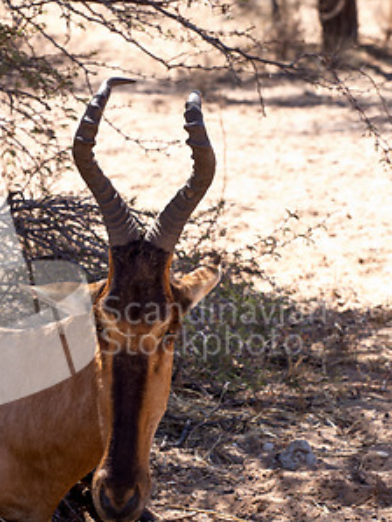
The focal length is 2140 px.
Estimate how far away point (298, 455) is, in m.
11.72
